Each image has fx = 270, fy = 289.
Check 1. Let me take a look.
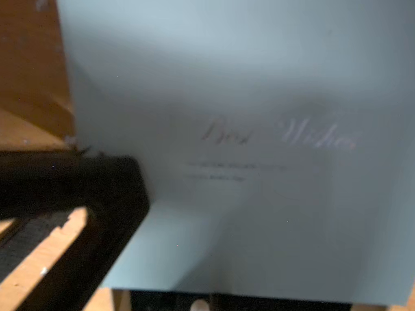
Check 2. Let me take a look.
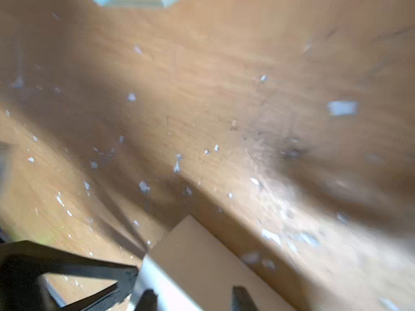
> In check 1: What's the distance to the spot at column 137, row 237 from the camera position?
Estimated at 7.5 centimetres.
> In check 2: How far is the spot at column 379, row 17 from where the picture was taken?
I'd estimate 8.4 centimetres.
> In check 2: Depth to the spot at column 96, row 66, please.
Close to 15.2 centimetres.
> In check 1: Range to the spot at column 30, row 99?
The spot at column 30, row 99 sits about 9.6 centimetres away.
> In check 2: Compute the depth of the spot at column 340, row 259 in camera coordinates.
I'd say 11.5 centimetres.
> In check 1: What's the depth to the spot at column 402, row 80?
Roughly 6.4 centimetres.
